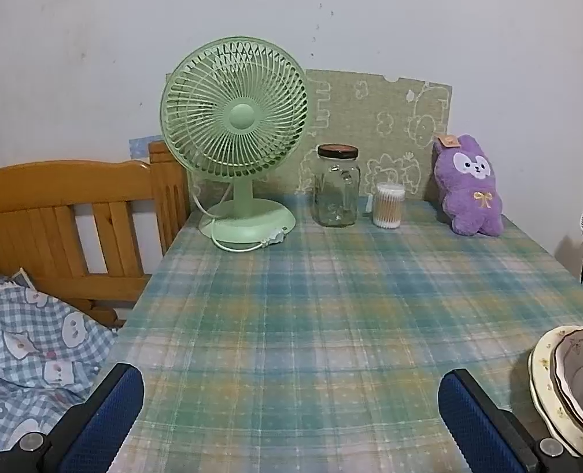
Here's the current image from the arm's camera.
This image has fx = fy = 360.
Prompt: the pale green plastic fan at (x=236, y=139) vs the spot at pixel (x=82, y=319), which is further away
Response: the spot at pixel (x=82, y=319)

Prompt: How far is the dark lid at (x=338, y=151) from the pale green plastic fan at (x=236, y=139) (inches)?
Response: approx. 7.8 inches

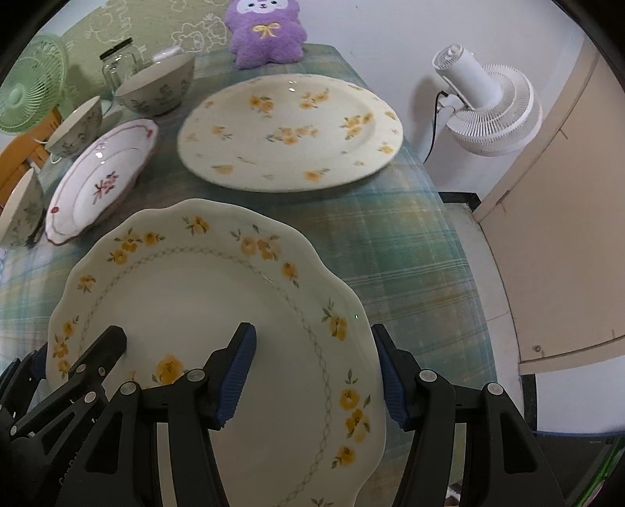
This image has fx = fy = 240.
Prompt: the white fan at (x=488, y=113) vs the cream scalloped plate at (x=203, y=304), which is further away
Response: the white fan

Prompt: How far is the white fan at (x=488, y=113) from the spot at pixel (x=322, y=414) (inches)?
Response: approx. 24.0 inches

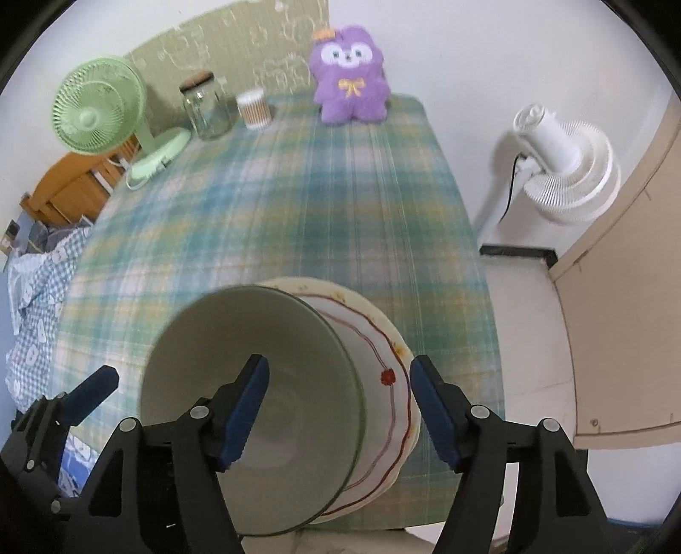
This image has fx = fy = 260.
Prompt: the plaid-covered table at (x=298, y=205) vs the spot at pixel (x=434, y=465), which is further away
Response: the plaid-covered table at (x=298, y=205)

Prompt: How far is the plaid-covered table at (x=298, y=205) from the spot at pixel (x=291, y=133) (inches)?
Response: approx. 7.5 inches

